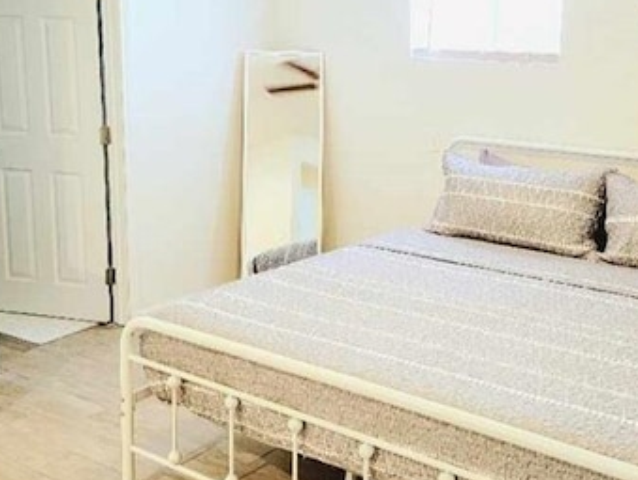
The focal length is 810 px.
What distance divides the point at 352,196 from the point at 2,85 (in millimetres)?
1892

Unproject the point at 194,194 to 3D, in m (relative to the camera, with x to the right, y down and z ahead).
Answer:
(-0.65, -0.25, 4.37)

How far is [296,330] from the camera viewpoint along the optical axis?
8.04ft

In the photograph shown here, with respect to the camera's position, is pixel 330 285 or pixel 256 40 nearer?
pixel 330 285

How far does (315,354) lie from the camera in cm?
228

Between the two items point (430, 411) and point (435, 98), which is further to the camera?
point (435, 98)

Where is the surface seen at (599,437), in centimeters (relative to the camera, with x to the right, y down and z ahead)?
(62, 44, 179)

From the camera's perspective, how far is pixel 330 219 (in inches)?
181

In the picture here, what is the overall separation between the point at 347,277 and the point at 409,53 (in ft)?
5.35

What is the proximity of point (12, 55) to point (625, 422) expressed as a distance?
3.48 meters

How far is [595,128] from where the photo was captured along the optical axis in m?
3.58

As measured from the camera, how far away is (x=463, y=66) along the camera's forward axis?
12.9 ft

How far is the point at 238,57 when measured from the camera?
442 centimetres

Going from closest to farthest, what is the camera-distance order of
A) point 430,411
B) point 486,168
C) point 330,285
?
point 430,411, point 330,285, point 486,168

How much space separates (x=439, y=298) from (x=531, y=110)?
143 centimetres

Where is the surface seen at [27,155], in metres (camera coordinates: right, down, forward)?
(-1.48, -0.44, 4.25)

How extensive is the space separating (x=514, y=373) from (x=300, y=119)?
8.61ft

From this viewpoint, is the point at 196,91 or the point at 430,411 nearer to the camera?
the point at 430,411

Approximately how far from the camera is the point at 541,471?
1.82 meters

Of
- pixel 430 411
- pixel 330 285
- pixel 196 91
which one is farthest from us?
pixel 196 91

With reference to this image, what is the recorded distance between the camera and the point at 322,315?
2.57 meters

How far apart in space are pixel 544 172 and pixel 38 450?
2.25 metres

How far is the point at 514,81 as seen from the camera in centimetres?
377
